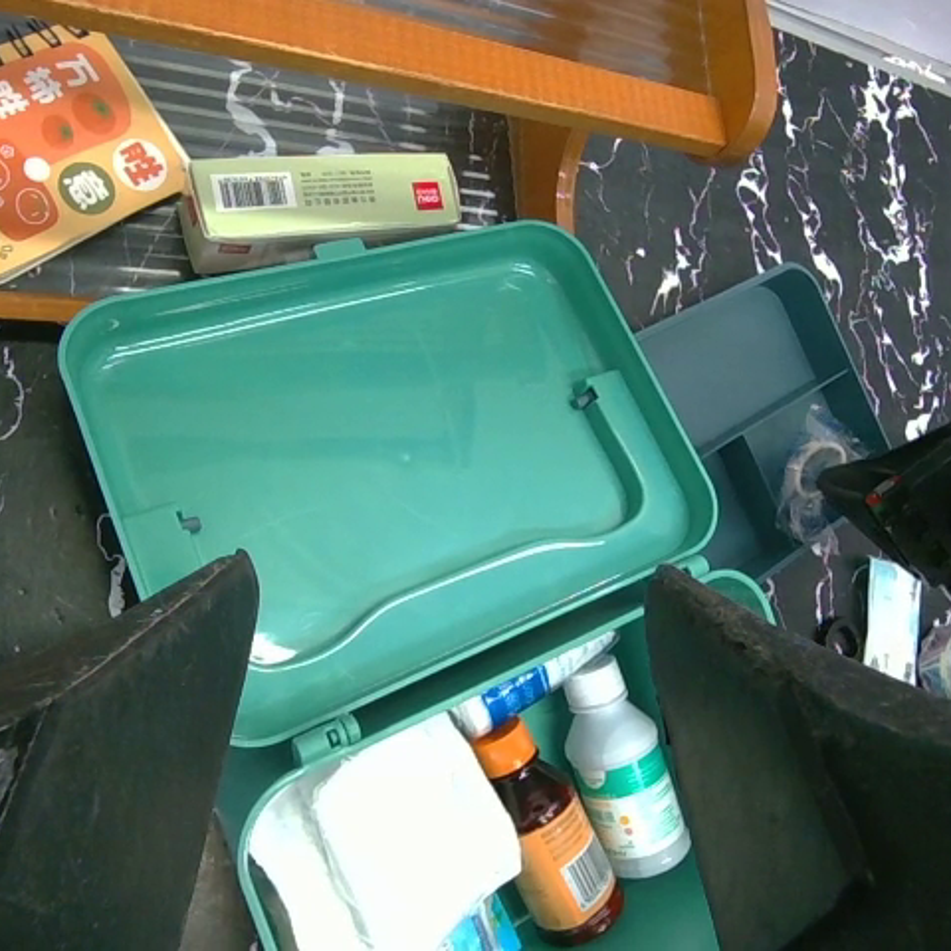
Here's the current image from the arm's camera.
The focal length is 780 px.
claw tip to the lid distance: 6.1 in.
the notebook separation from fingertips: 11.5 in.
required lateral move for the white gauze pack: Left.
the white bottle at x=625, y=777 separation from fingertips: 10.0 in.
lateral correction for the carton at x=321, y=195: Left.
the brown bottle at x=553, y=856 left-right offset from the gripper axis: Right 1.8 in.
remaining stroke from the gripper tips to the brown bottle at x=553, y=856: 0.4 in.
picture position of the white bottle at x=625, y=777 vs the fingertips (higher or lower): Lower.
